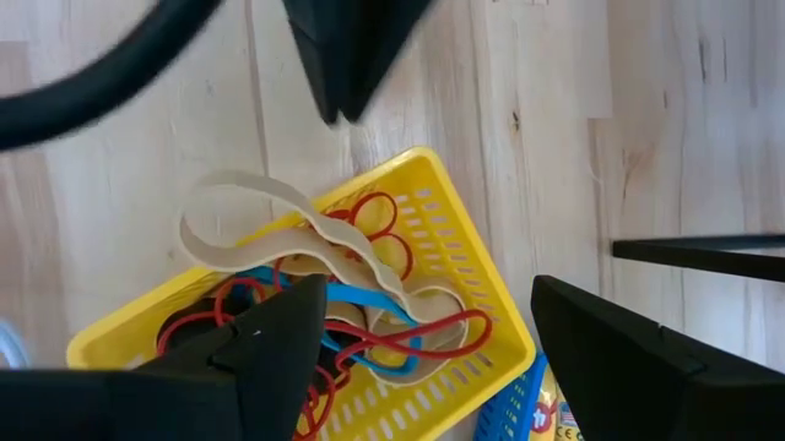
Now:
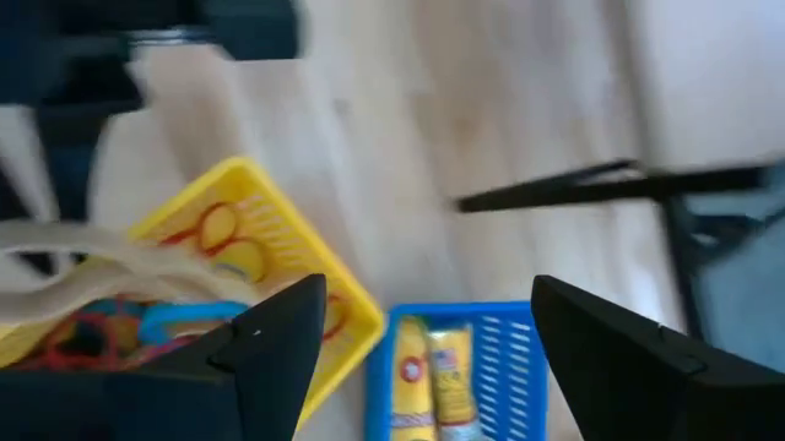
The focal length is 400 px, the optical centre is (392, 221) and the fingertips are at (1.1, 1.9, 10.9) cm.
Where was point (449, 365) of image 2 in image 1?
[575, 422]
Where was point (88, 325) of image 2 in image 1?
[243, 287]
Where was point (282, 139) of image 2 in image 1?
[453, 141]
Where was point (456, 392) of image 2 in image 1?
out of view
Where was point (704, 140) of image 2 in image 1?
out of view
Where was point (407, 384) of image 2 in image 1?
[532, 432]
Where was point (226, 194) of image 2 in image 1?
[390, 185]
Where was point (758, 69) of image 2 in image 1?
out of view
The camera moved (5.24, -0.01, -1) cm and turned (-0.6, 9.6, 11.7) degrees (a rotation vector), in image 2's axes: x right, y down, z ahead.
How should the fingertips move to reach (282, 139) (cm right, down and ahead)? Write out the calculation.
Same point in image 1: (453, 141)
Lens distortion: small
Without the rotation = (453, 141) rotated by (0.6, -9.6, -11.7) degrees = (368, 133)
Parallax in x = 368 - 282 = 86 px
Pixels from centre = 368 - 392 = -24 px
Depth = (focal length × move right - pixels from centre × move ahead) / parallax = (400 × 5.24 - (-24) × (-1)) / 86 = (2096 - 24) / 86 = 2072 / 86 = 24.1 cm
Right of the camera = (x - centre x) × depth / focal length = (282 - 392) × 24.1 / 400 = -6.6 cm
Down from the camera = (y - centre y) × depth / focal length = (139 - 221) × 24.1 / 400 = -4.9 cm
From the fingertips = (right, down, depth) - fingertips = (-6.6, -4.9, 24.1) - (1.1, 1.9, 10.9) = (-7.7, -6.8, 13.2) cm
Between the fingers? no
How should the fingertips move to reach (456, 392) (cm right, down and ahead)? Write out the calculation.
Same point in image 1: out of view, so can't triangulate
Estimated depth ≈ 25.9 cm
Right of the camera = (x - centre x) × depth / focal length = (456 - 392) × 25.9 / 400 = 4.1 cm
Down from the camera = (y - centre y) × depth / focal length = (392 - 221) × 25.9 / 400 = 11.1 cm
From the fingertips = (right, down, depth) - fingertips = (4.1, 11.1, 25.9) - (1.1, 1.9, 10.9) = (3.0, 9.2, 15.0) cm
Between the fingers? no
